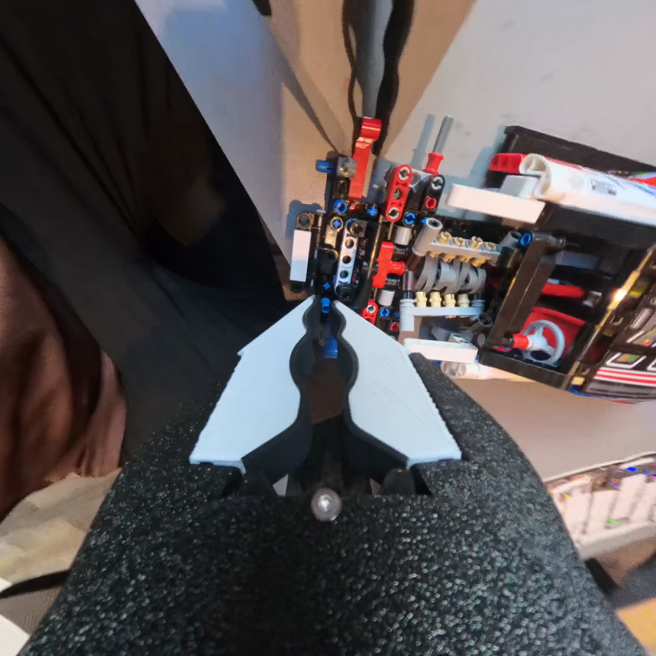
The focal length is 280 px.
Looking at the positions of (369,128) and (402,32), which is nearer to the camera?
(402,32)

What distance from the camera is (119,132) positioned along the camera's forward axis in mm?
216

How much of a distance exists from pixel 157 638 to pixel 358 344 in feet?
0.264

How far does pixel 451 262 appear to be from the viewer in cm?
13.5

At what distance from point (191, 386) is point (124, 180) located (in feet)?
0.661

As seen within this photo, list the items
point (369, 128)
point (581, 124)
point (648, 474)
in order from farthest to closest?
point (648, 474), point (581, 124), point (369, 128)

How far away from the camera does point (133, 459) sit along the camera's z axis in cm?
6.3

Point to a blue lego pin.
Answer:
(325, 304)

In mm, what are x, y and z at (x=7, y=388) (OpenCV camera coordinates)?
(-218, 41, 187)

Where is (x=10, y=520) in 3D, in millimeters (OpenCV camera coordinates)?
(-1455, 881, 1259)

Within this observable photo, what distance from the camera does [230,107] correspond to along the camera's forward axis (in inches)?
4.94

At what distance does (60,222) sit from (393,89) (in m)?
0.263

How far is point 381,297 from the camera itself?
143 millimetres

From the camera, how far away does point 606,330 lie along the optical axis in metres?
0.117

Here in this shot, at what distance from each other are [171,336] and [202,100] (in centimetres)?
22.1

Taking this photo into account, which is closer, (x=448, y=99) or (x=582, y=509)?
(x=448, y=99)

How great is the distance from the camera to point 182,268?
0.333m

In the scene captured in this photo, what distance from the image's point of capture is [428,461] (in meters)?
0.063
